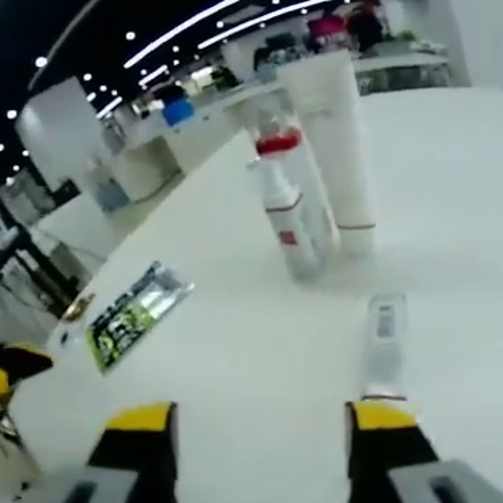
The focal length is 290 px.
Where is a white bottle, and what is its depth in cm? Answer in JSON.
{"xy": [283, 199], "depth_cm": 22.2}
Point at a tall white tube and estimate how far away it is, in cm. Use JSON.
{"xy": [320, 83], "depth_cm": 16.8}
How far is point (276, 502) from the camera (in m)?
0.138
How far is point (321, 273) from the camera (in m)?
0.273
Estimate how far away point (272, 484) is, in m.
0.149
